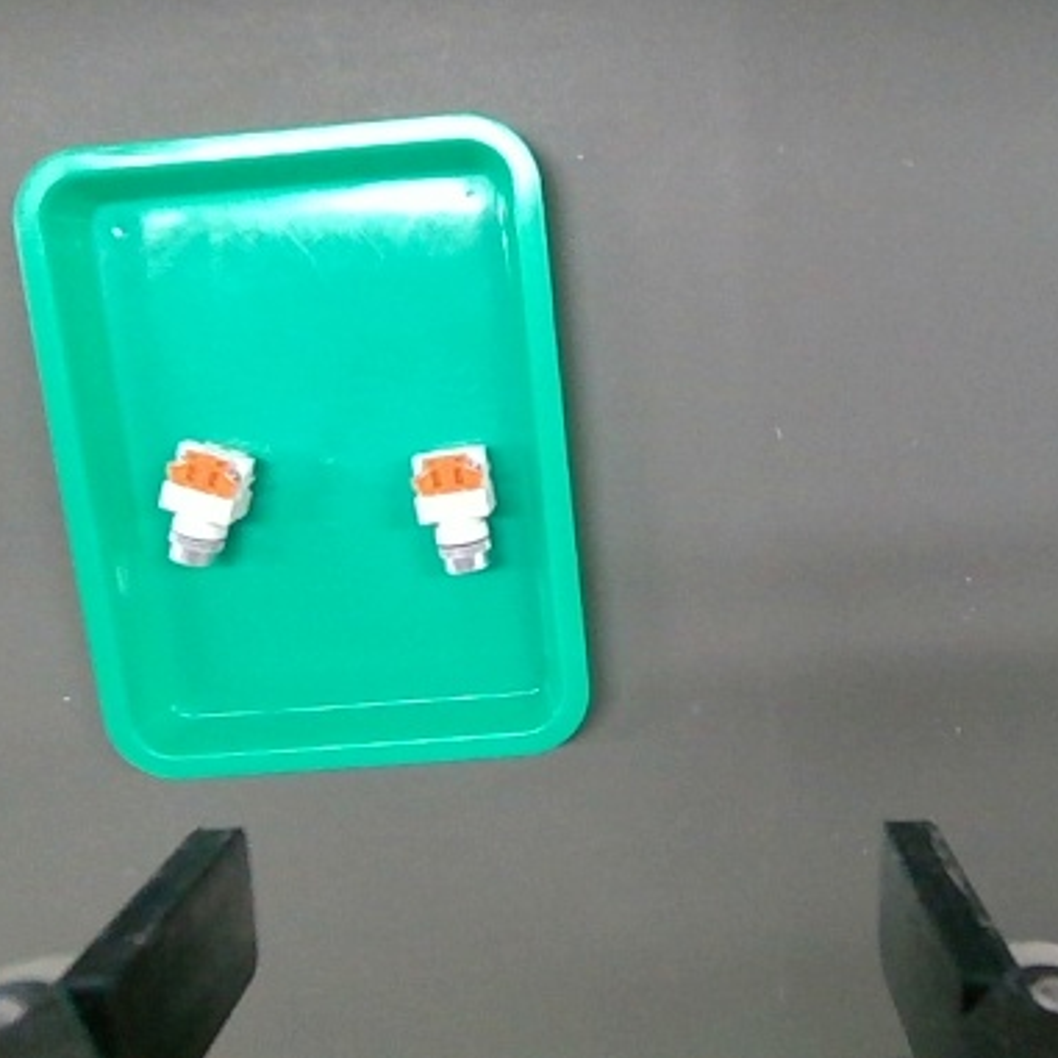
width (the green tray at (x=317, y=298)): 26.3 cm
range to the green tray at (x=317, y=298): 56.5 cm
